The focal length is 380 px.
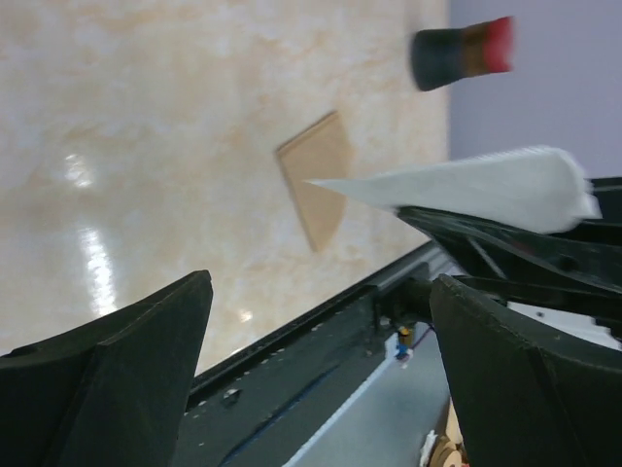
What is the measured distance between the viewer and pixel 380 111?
0.50 metres

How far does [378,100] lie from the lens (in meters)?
0.50

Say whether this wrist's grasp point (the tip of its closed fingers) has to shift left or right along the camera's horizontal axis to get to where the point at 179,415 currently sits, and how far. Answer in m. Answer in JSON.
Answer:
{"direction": "left", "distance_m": 0.044}

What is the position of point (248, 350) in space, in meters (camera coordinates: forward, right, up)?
(0.332, -0.059, -0.102)

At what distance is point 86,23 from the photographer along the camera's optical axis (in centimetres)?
21.1

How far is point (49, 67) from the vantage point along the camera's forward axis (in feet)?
0.65

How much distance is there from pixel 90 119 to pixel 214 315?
16.2cm

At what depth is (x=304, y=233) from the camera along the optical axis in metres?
0.39

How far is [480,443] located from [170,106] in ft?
0.84

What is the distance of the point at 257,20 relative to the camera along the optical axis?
315 millimetres

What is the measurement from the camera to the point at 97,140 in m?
0.22

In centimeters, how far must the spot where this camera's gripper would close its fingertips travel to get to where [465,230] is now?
8.3

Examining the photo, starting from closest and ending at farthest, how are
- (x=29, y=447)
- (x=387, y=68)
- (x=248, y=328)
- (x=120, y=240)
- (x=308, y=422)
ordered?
1. (x=29, y=447)
2. (x=120, y=240)
3. (x=248, y=328)
4. (x=308, y=422)
5. (x=387, y=68)

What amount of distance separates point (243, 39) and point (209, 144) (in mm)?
94

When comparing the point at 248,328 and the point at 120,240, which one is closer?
the point at 120,240

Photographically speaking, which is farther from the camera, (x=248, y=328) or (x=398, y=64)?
(x=398, y=64)

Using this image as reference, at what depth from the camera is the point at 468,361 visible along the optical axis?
0.11 metres

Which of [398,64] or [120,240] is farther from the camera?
[398,64]

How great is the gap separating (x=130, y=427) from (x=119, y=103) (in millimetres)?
203

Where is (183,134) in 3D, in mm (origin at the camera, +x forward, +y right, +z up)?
(266, -93, 70)

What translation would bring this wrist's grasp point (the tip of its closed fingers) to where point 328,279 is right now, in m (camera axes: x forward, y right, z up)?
(0.277, 0.013, -0.032)

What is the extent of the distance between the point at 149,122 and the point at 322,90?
0.670ft

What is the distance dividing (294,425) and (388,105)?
1.355ft

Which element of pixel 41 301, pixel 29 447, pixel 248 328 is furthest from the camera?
pixel 248 328

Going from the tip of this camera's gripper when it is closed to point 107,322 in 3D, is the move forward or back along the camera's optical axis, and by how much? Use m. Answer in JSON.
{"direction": "back", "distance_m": 0.057}

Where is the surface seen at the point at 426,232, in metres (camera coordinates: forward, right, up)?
(0.207, 0.060, 0.001)

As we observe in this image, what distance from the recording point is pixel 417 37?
1.854 feet
